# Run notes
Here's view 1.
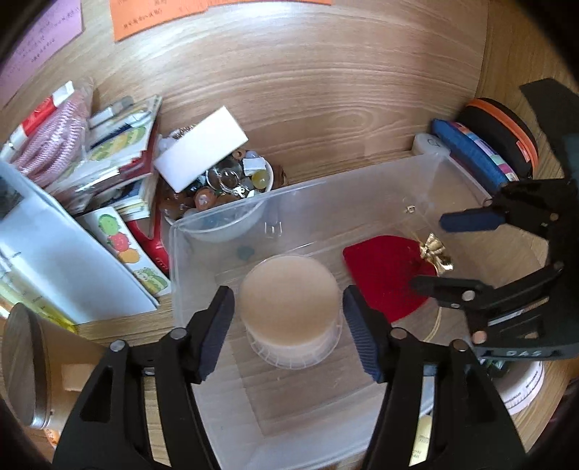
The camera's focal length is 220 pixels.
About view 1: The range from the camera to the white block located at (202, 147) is fifteen centimetres.
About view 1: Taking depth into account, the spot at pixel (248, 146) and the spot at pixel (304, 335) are twenty-one centimetres apart.
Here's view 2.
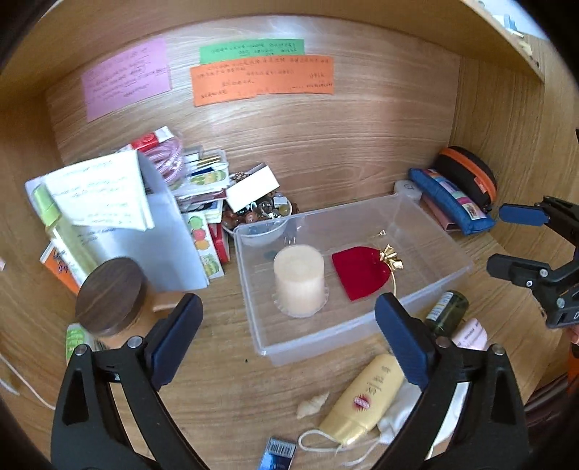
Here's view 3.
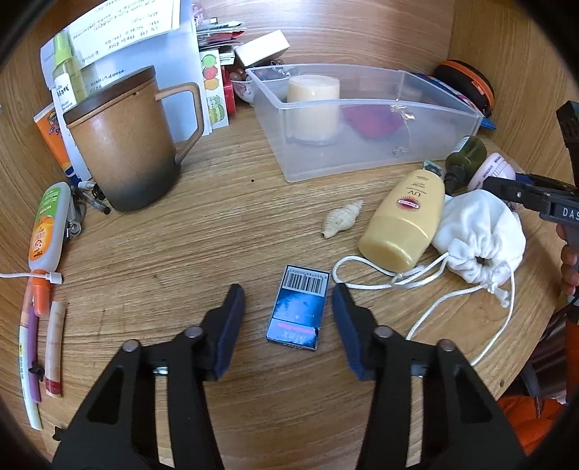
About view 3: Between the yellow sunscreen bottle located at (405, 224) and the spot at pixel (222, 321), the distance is twelve centimetres.
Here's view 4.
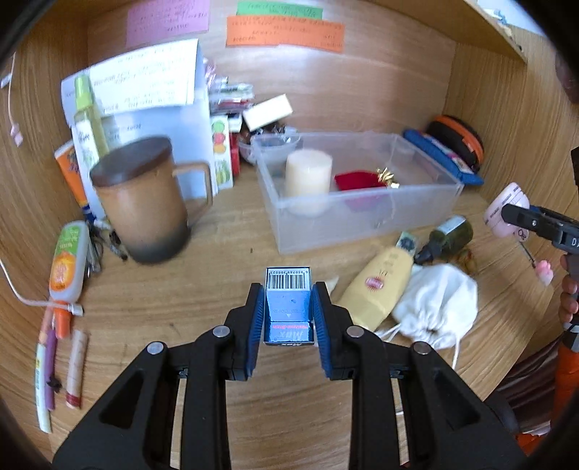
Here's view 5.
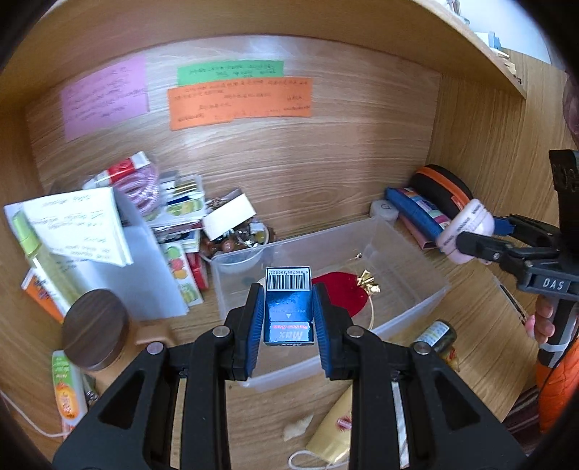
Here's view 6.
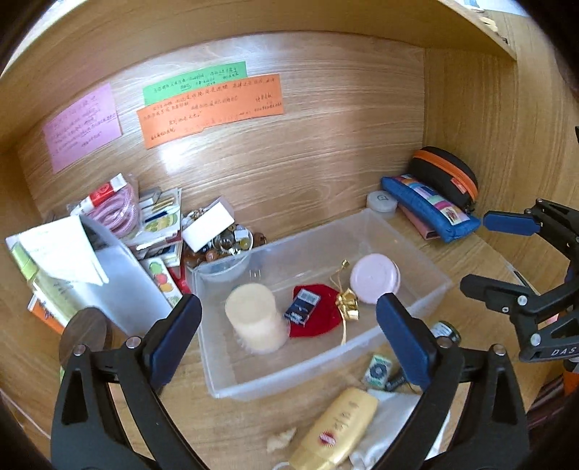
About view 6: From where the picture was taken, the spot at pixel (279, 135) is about thirty-two centimetres away.
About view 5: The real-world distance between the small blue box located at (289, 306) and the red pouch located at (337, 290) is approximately nineteen centimetres.
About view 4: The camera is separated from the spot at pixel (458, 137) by thirty-four centimetres.
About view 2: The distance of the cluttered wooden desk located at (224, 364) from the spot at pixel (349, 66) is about forty-four centimetres.
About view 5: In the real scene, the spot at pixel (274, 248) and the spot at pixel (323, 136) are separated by twenty centimetres, point to point.
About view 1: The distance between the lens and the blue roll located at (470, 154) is twenty-two centimetres.
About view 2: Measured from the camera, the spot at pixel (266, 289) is twenty-eight centimetres away.
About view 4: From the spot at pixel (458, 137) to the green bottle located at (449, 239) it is thirty-one centimetres.
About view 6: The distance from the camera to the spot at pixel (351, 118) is thirty-four centimetres.
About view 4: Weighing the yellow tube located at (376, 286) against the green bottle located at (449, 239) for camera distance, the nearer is the yellow tube.
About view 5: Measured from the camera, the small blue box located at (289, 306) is eleven centimetres away.
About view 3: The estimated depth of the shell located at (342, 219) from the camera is fifteen centimetres.
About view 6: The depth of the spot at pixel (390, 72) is thirty centimetres.
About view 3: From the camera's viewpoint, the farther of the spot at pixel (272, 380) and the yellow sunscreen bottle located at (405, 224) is the yellow sunscreen bottle located at (405, 224).
